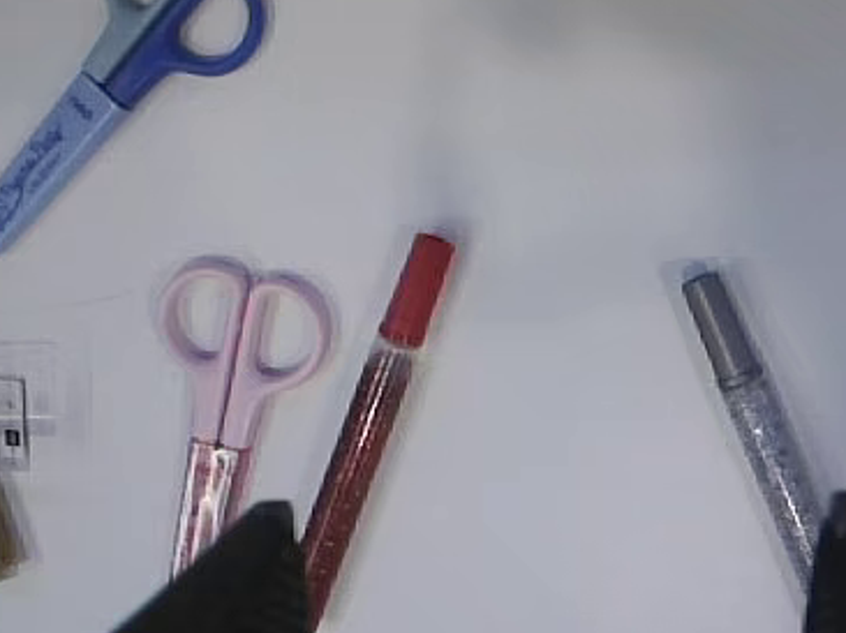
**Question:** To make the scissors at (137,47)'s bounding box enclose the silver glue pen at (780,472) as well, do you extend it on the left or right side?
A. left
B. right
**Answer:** B. right

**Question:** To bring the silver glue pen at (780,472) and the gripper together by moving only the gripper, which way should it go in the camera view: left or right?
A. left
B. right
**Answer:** B. right

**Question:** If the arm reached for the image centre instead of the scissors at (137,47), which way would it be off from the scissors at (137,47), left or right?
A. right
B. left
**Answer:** A. right

